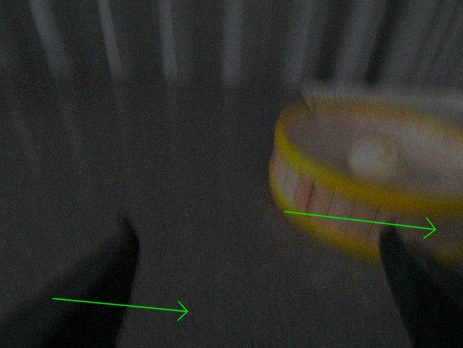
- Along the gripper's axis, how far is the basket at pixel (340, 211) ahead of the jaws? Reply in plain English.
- 4.5 inches from the fingertips.
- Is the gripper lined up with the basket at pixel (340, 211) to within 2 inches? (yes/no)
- no
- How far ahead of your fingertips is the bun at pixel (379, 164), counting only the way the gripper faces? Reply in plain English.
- 6.7 inches ahead.
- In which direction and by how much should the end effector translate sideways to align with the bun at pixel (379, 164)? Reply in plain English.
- About 5.3 inches to the right, I think.
